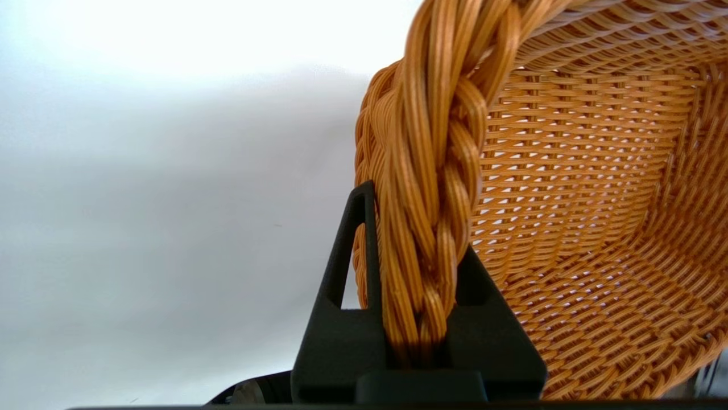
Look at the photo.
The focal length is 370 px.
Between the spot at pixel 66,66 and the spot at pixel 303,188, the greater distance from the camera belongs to the spot at pixel 303,188.
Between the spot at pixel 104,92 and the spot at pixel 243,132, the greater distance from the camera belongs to the spot at pixel 243,132.
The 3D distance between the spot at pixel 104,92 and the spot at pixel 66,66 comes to two centimetres.
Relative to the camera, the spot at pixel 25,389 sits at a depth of twenty-one centimetres.
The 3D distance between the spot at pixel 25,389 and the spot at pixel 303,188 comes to twenty-one centimetres.
